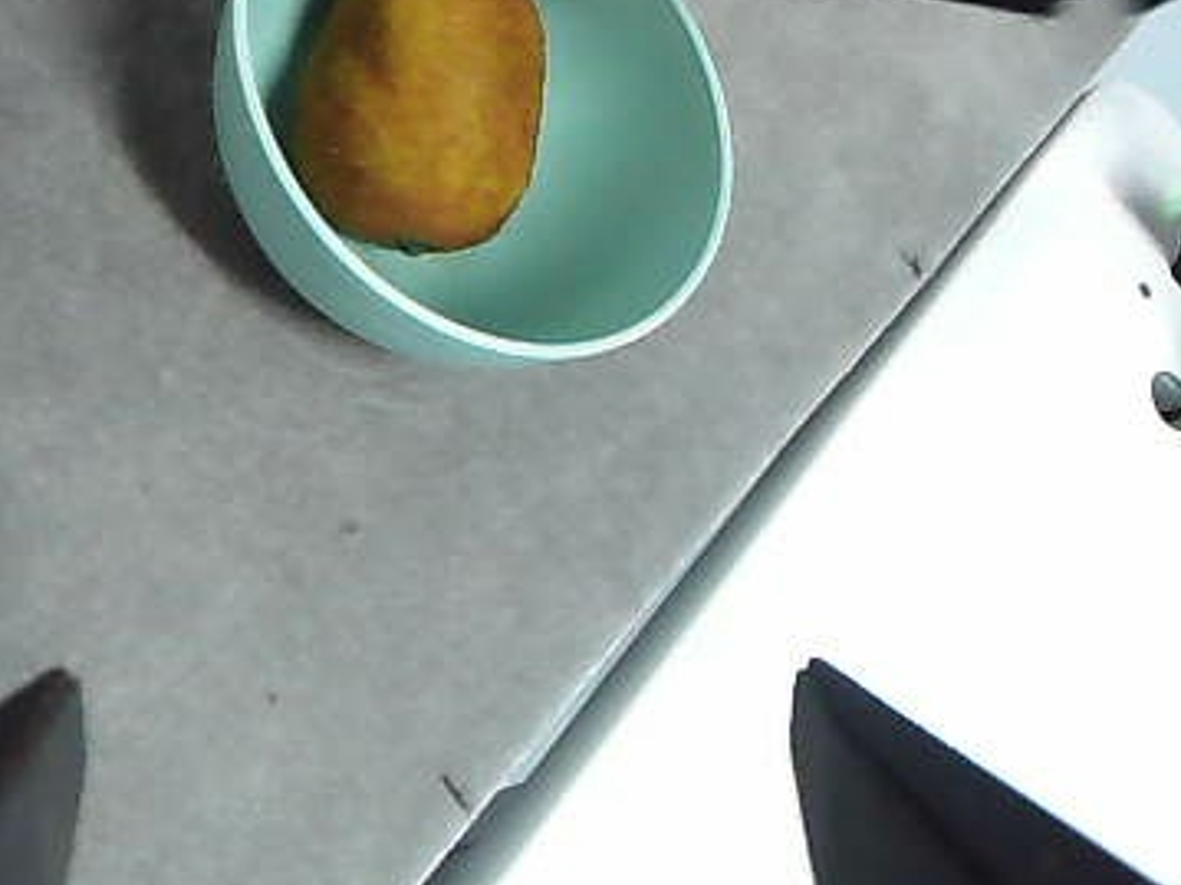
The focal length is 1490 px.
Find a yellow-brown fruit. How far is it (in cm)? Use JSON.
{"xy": [419, 93], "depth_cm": 31.6}
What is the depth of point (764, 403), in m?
0.397
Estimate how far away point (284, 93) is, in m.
0.343
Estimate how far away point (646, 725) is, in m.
0.347
